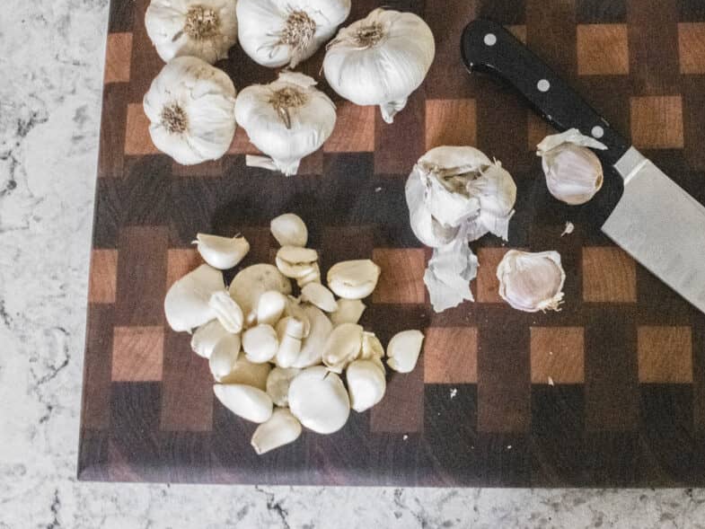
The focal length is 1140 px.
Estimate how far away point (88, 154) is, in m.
0.684
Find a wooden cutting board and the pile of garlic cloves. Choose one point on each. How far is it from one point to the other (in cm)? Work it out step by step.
Wooden cutting board: pixel (493, 360), depth ≈ 63.2 cm
Pile of garlic cloves: pixel (287, 335), depth ≈ 60.5 cm
Gap across the image ≈ 11.1 cm
Depth gap = 63.2 - 60.5 = 2.7 cm
Straight-line distance = √(gap across the image² + depth gap²) = √(11.1² + 2.7²) = 11.4 cm
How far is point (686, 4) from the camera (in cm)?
65.0
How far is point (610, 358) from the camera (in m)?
0.631
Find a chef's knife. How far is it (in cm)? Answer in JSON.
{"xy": [692, 240], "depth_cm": 61.9}
